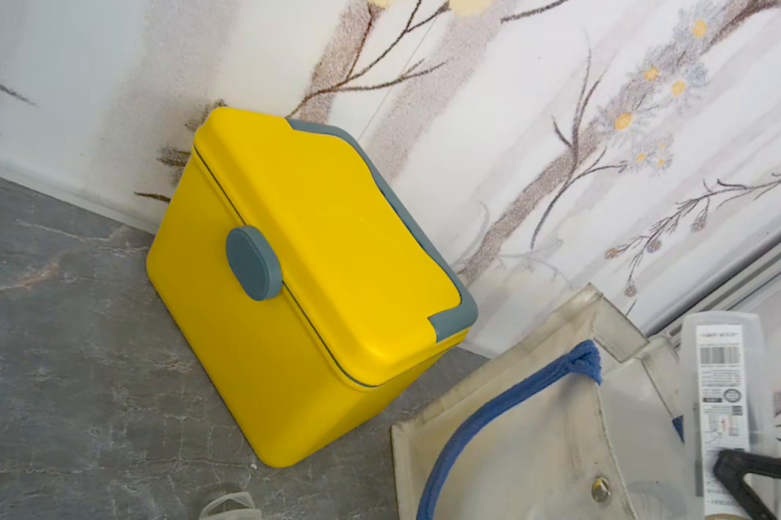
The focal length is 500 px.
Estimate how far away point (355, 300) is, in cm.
31.7
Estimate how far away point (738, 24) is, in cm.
48.3
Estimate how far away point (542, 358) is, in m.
0.372
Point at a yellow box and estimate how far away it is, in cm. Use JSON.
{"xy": [317, 299], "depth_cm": 30.9}
